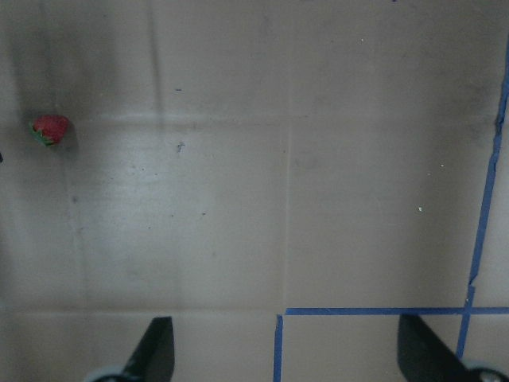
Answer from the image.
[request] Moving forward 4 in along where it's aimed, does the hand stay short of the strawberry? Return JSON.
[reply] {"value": true}
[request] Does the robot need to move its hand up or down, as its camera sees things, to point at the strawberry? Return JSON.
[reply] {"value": "up"}
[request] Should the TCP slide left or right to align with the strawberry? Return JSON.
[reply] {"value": "left"}
